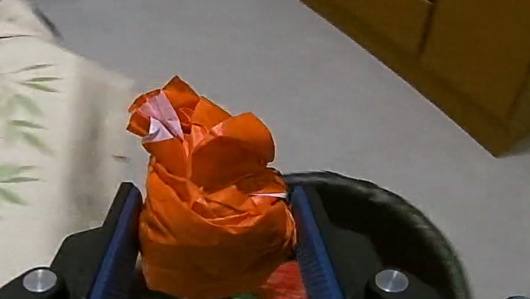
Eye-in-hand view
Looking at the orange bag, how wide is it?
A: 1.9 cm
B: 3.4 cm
B
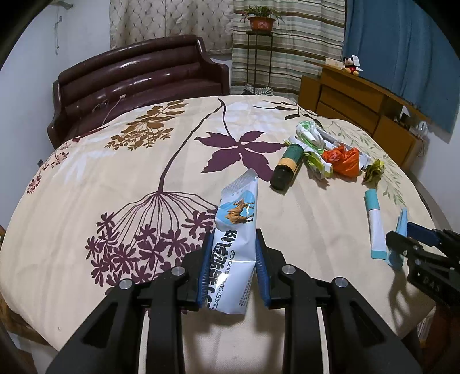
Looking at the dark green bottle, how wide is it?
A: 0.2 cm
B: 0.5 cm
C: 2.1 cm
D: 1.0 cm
C
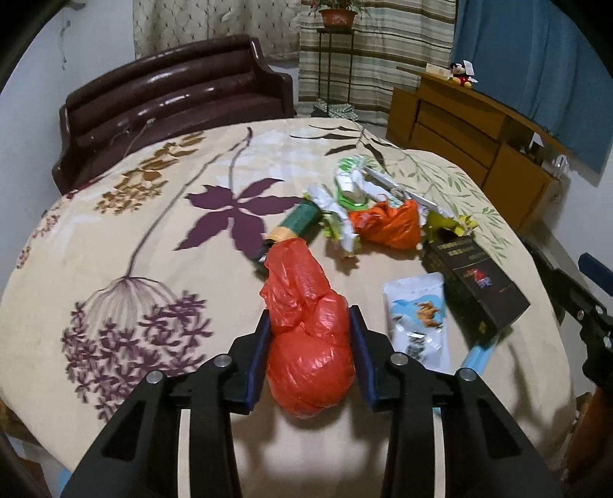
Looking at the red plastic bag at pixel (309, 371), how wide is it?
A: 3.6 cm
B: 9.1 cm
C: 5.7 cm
A
